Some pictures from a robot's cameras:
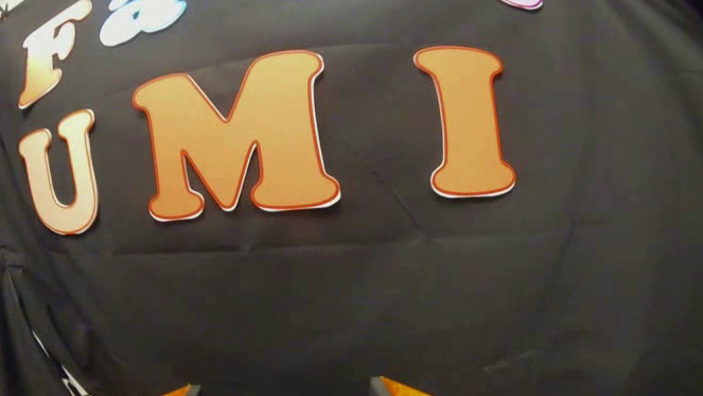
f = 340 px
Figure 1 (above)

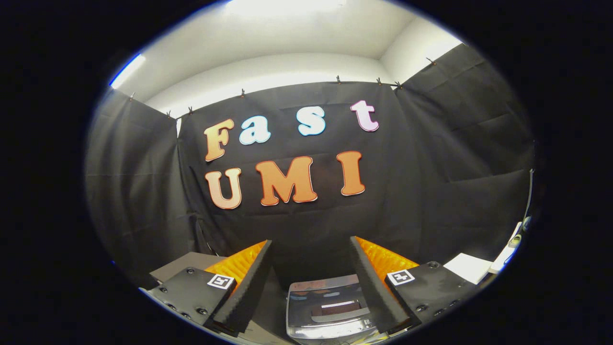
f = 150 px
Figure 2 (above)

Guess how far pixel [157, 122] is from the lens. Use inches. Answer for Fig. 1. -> 23.3 inches.
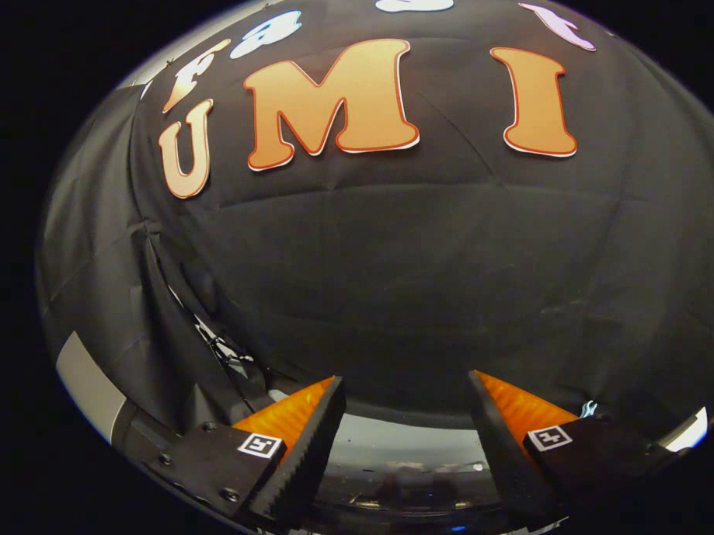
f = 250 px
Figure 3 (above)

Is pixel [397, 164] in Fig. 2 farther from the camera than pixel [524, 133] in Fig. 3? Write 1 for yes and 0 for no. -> 1
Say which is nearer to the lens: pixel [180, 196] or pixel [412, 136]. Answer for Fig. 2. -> Pixel [180, 196].
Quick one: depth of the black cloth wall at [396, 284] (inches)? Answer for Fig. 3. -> 21.5 inches.
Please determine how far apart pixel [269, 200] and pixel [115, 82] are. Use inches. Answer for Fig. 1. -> 19.0 inches.
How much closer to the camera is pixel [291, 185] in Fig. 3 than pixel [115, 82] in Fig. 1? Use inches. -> 3.1 inches.
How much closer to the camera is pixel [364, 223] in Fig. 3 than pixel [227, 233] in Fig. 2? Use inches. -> 18.4 inches.
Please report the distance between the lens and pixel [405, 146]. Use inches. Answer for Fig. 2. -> 40.6 inches.
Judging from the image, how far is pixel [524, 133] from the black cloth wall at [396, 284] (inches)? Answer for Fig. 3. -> 18.3 inches.
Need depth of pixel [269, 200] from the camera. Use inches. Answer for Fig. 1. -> 23.8 inches.
